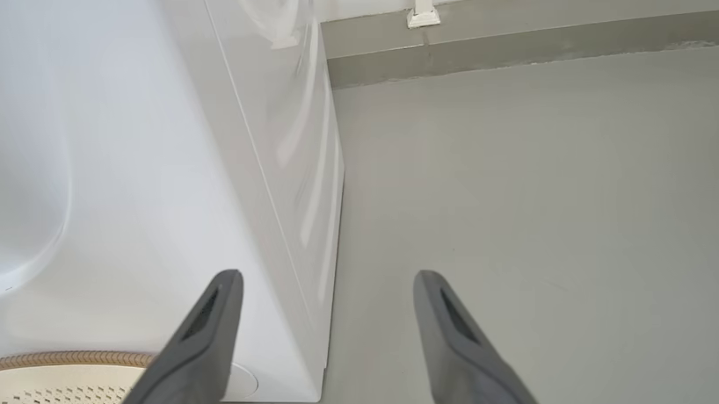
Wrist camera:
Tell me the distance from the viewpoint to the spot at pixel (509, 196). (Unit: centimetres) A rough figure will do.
Approximately 66 cm.

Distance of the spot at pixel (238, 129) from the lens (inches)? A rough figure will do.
Approximately 10 in.

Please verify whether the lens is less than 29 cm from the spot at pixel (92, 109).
Yes.

